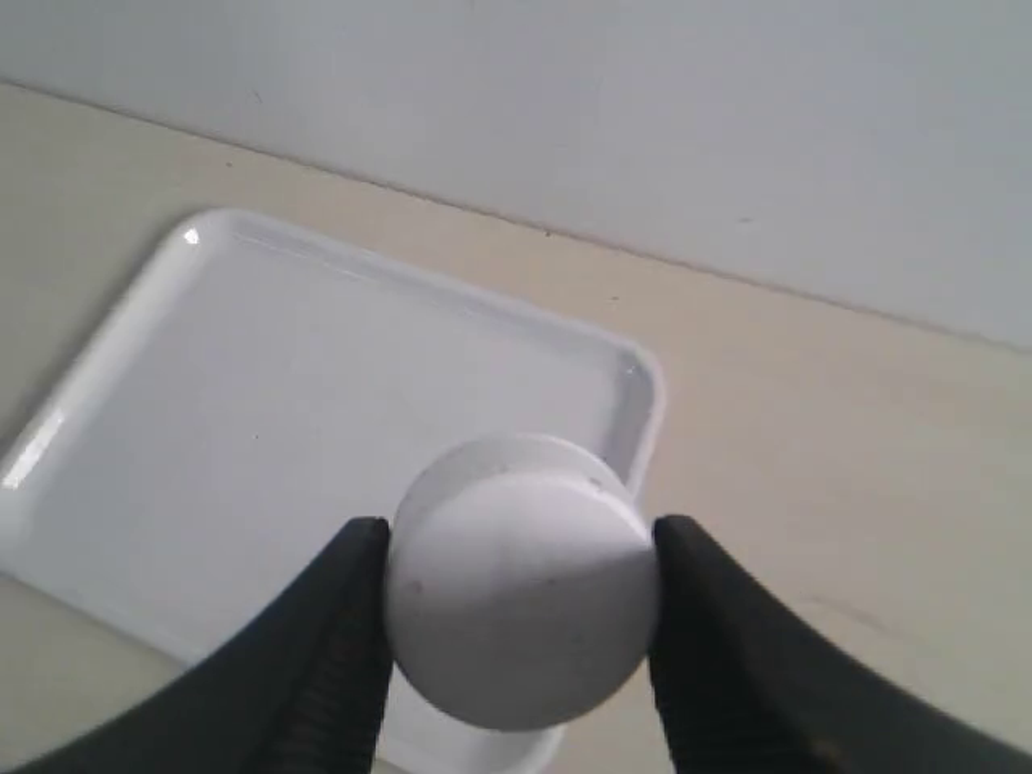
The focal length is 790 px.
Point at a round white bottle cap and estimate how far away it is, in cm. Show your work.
Pixel: (524, 581)
Opposite edges: (521, 436), (521, 729)
Size in pixels = 729 − 436 = 293 px
Actual size ≈ 3.7 cm
Distance = focal length × actual size / size in pixels = 790 × 3.7 / 293 = 10.0 cm
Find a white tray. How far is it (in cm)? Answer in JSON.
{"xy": [263, 395], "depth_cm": 37.1}
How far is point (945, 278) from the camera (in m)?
0.342
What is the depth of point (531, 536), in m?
0.099
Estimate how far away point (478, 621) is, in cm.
8.6
